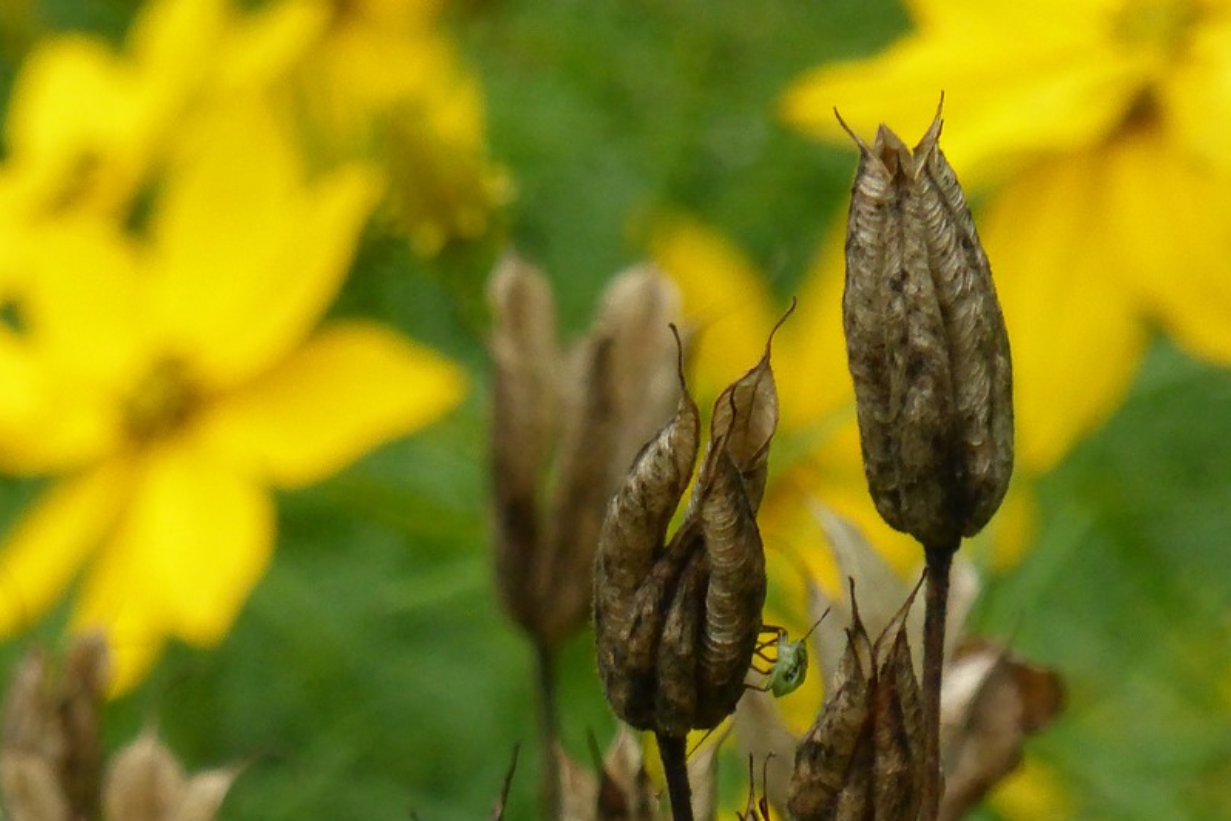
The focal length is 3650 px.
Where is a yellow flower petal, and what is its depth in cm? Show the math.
Pixel: (1062, 309)
Edge pixels: (1054, 162), (1069, 446)
Size in pixels = √((1069 − 1054)² + (446 − 162)²) = 284 px
Physical size ≈ 2.6 cm
Depth = focal length × physical size / size in pixels = 3650 × 2.6 / 284 = 33.4 cm
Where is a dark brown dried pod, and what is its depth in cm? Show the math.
Pixel: (923, 344)
Edge pixels: (897, 135), (951, 550)
Size in pixels = √((951 − 897)² + (550 − 135)²) = 418 px
Physical size ≈ 2.1 cm
Depth = focal length × physical size / size in pixels = 3650 × 2.1 / 418 = 18.3 cm
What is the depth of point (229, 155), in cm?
39.9
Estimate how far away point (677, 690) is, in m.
0.178
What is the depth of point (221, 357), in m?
0.394
